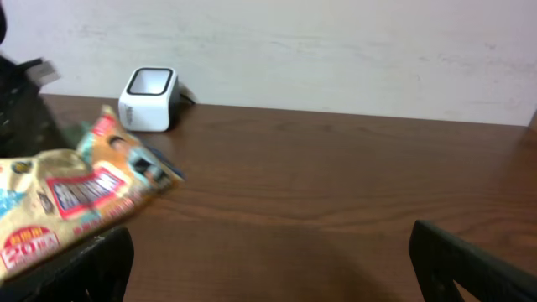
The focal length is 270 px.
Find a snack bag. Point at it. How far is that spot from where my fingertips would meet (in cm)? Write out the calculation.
Where the fingertips would meet: at (265, 249), depth ≈ 9.5 cm
Snack bag: at (71, 190), depth ≈ 26.9 cm
Ahead = object depth - fingertip depth = 26.9 - 9.5 = 17.4 cm
Right of the fingertips ≈ -19.4 cm
Down from the fingertips ≈ 0.5 cm
Straight-line distance = sqrt(ahead^2 + right^2 + down^2) = sqrt(17.4^2 + (-19.4)^2 + 0.5^2) = 26.1 cm
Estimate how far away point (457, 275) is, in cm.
7.3
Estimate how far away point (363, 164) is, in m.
0.428
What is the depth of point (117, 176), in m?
0.312
